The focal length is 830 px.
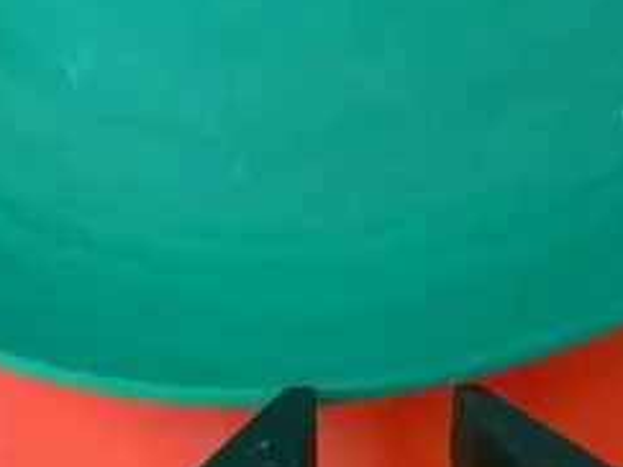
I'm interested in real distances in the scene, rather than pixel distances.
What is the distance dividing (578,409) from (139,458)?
0.248 feet

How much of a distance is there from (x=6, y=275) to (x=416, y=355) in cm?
7.0

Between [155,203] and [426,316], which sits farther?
[155,203]

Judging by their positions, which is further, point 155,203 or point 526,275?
point 155,203

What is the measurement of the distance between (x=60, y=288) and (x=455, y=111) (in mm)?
73

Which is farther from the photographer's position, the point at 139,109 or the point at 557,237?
the point at 139,109

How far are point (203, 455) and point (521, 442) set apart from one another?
0.07 m

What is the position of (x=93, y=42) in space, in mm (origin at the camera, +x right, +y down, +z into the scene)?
(-42, -37, 163)

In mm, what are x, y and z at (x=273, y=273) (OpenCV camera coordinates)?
(-6, 7, 138)

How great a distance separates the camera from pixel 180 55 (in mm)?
159

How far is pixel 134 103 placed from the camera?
158mm

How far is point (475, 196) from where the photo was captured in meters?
0.14

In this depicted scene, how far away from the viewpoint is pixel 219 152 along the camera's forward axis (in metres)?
0.15

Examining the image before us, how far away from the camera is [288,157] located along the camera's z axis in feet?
0.49

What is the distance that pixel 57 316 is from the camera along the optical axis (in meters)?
0.13

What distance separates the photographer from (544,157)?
0.449ft

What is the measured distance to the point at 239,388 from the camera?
11.1cm

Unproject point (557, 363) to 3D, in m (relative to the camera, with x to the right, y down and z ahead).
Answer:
(0.039, 0.021, 0.132)

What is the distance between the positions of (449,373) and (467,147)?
0.05 metres

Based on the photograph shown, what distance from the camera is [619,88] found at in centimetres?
13.7
